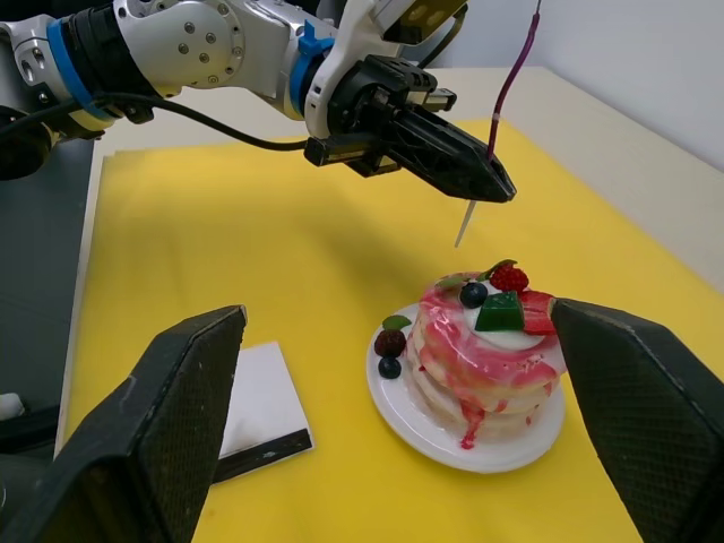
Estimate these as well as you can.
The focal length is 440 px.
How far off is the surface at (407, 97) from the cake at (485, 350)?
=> 13.5cm.
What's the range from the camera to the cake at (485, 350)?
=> 20.1cm.
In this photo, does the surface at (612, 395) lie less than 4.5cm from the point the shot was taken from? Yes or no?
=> No.
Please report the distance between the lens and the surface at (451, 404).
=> 22.1cm.
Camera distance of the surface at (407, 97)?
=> 23.4cm.
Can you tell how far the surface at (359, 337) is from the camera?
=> 30.0cm.
